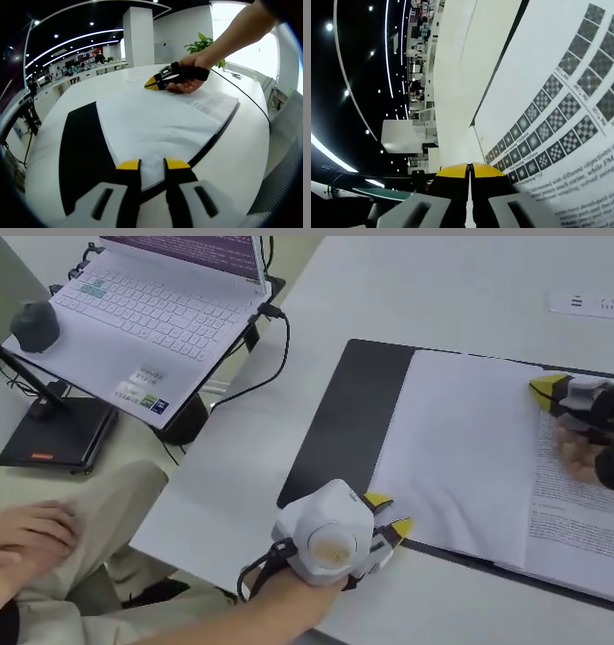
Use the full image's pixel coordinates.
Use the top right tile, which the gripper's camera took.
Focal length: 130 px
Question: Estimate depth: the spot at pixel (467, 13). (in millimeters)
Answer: 179 millimeters

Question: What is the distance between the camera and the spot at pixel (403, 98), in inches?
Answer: 207.4 inches

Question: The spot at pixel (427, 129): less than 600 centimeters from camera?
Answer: yes

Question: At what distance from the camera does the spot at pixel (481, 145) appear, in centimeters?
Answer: 12.7 centimeters

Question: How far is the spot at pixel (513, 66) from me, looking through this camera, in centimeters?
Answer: 7.7 centimeters

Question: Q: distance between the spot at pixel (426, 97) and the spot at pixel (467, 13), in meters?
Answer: 2.817 meters

